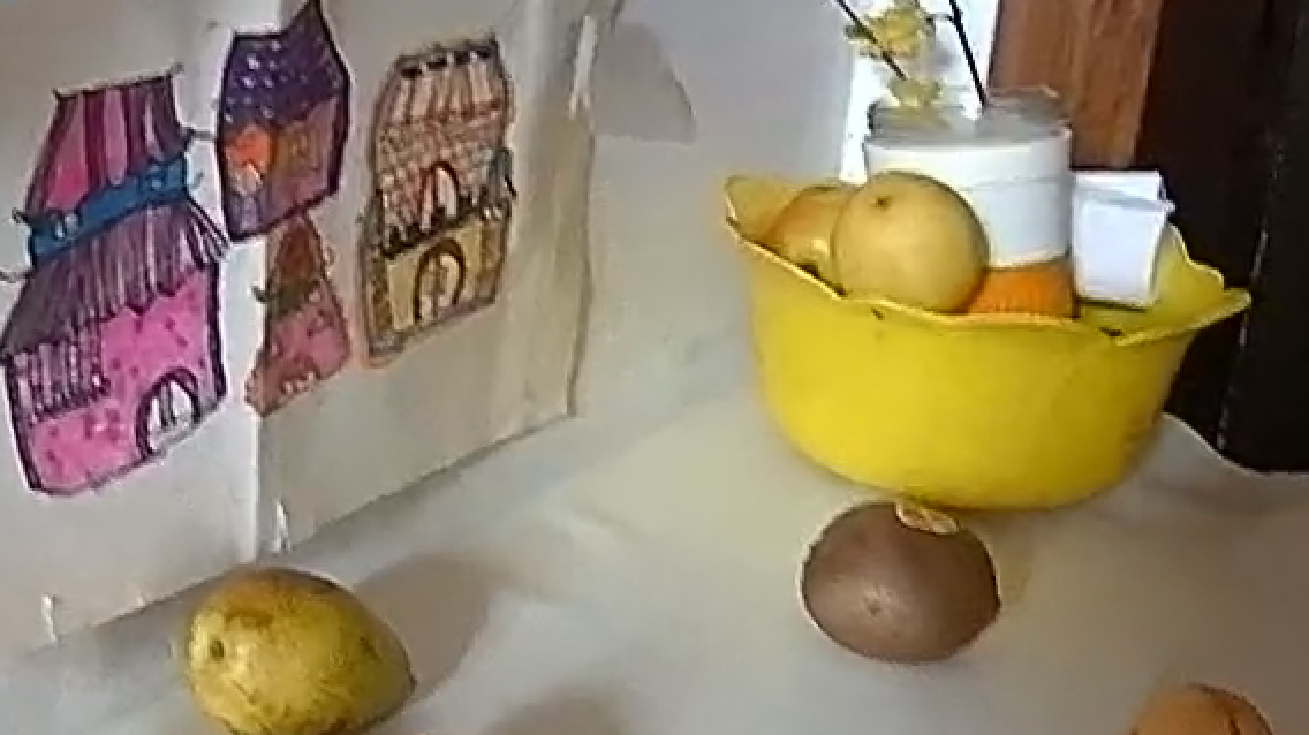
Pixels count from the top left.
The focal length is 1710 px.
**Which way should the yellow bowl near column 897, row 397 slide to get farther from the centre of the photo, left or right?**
Right

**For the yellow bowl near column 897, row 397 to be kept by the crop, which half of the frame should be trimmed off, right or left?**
Left

